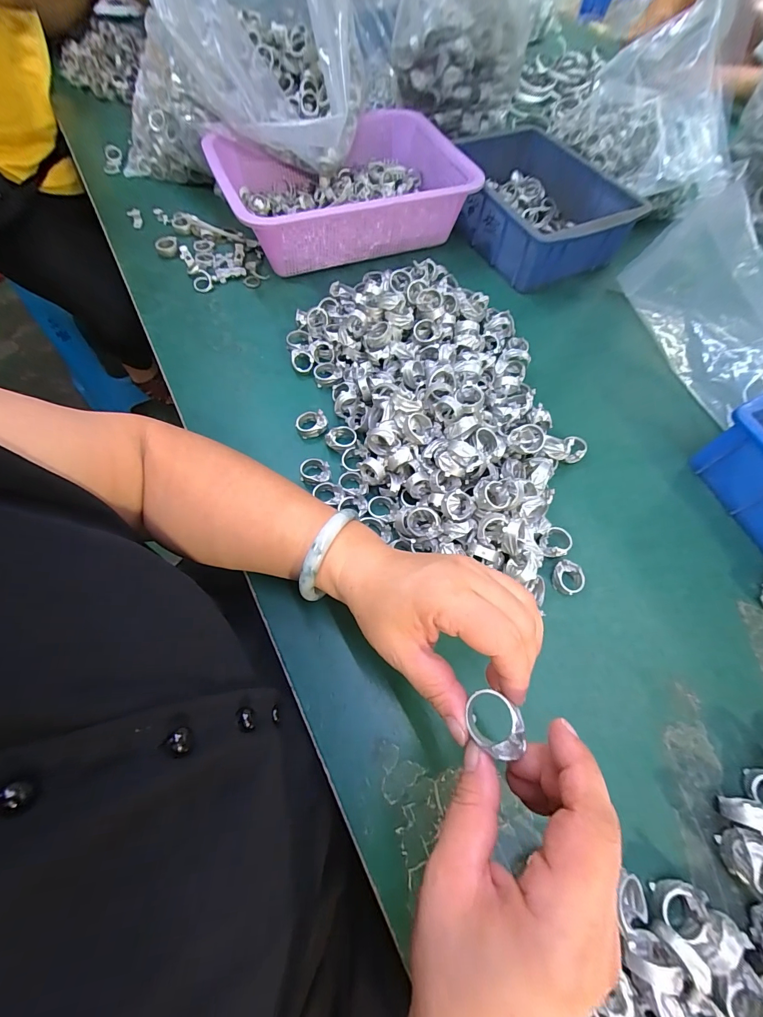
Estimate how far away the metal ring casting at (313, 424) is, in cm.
36.9
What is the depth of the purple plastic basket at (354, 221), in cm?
50.0
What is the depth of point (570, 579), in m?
0.308
